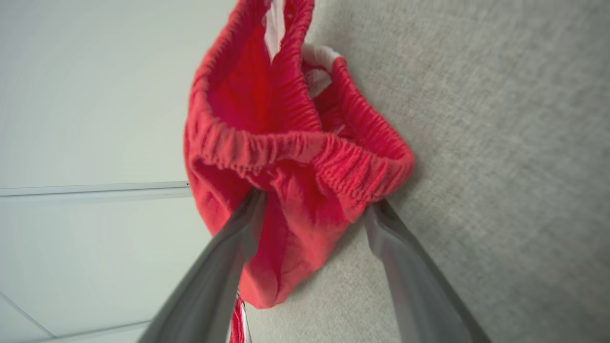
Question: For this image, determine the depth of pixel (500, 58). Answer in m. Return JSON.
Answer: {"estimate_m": 0.059}

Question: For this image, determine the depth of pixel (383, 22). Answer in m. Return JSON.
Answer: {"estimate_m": 0.092}

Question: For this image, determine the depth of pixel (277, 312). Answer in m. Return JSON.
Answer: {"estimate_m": 0.230}

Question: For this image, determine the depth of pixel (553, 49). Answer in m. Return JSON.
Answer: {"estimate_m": 0.050}

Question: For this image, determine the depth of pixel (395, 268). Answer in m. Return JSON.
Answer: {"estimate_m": 0.070}

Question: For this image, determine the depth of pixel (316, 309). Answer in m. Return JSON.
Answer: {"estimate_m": 0.157}

